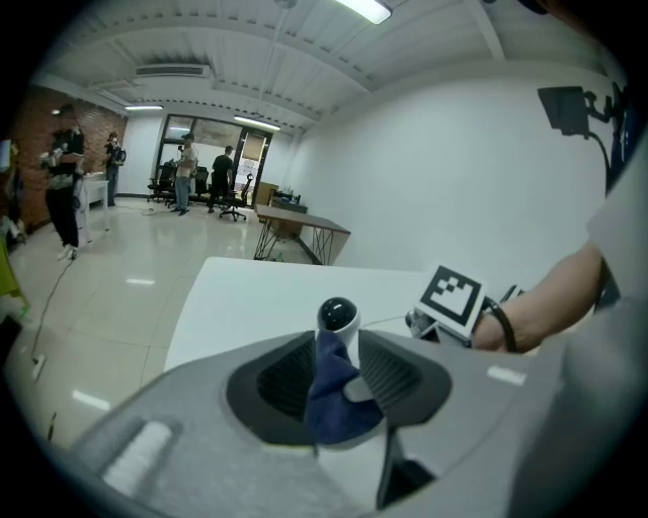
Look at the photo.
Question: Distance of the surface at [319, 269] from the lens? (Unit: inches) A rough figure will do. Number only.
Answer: 22

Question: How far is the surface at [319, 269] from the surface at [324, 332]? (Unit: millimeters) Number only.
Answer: 367

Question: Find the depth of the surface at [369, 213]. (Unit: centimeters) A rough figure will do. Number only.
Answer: 149

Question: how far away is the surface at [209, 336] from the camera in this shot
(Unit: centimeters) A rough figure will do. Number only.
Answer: 19

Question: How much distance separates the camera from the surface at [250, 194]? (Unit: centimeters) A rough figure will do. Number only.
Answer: 399

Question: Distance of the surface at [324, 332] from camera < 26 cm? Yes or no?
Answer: yes

